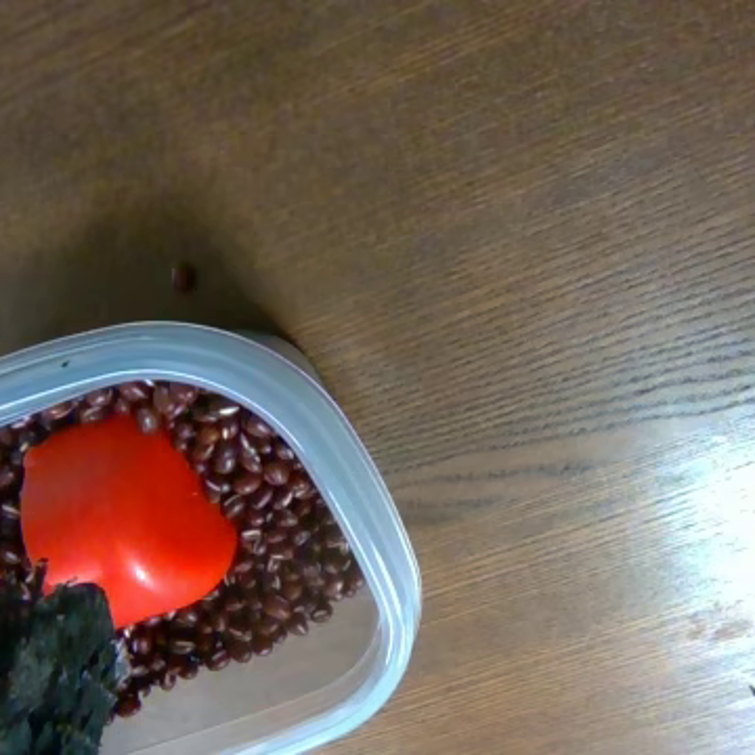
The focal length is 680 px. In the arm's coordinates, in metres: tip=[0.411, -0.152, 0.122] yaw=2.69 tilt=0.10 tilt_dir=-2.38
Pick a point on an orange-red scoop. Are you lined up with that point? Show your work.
Orange-red scoop: at (126, 531)
Going straight down, the gripper lands at: (436, 353)
Error right in the picture ≈ -0.078 m
Error up in the picture ≈ -0.028 m
Picture right, in the arm's axes = (cos(yaw), sin(yaw)) = (cos(2.69), sin(2.69)) = (-0.900, 0.436)
Picture up, in the arm's axes = (-sin(yaw), cos(yaw)) = (-0.436, -0.900)
Move = error right × picture right + error up × picture up = -0.078 × (-0.900, 0.436) + (-0.028) × (-0.436, -0.900) = (0.082, -0.009) m
New position = tip + move = (0.411, -0.152) + (0.082, -0.009) = (0.493, -0.161) m
Distance to move = √(0.082² + (-0.009)²) = 0.082 m
Lined up (within 0.02 m)? 0.082 ≥ 0.02, so no
